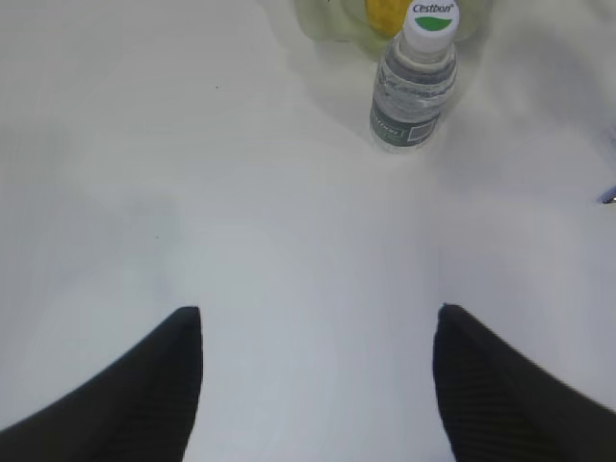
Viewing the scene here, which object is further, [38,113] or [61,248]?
[38,113]

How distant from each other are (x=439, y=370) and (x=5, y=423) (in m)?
0.468

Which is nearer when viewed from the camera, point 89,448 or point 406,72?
point 89,448

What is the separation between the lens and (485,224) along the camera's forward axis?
1.432 feet

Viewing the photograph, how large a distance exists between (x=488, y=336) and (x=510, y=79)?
428 mm

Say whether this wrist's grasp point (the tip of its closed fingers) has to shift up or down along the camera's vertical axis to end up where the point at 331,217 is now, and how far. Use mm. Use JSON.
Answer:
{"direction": "up", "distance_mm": 31}

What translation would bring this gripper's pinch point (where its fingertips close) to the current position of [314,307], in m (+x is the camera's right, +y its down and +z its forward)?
(0.002, 0.052, 0.312)

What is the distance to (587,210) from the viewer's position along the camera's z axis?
1.417ft

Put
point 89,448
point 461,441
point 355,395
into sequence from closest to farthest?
point 89,448, point 461,441, point 355,395

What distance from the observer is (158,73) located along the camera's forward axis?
0.497 meters

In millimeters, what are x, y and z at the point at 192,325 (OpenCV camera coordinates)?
(-27, 25, 109)

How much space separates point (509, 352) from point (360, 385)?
34.3 cm

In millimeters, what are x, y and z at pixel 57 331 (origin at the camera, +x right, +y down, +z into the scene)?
(-235, 108, 447)

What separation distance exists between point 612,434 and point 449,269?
1.225 feet

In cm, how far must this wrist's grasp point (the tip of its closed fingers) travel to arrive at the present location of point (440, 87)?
26.7

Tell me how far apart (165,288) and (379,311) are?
0.201m

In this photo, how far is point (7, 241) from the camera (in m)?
0.470

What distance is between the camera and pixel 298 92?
0.480 meters

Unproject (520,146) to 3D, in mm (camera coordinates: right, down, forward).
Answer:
(199, -65, 450)

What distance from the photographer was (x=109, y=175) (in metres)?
0.477

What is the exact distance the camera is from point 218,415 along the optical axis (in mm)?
419

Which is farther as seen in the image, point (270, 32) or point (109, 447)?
point (270, 32)

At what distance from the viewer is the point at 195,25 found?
19.93 inches

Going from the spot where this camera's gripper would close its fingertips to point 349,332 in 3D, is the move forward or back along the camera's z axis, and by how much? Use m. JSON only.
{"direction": "forward", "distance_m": 0.304}

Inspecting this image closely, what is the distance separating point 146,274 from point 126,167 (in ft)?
0.364

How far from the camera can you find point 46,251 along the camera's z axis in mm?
464

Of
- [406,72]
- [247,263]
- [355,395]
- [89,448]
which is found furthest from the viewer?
[247,263]
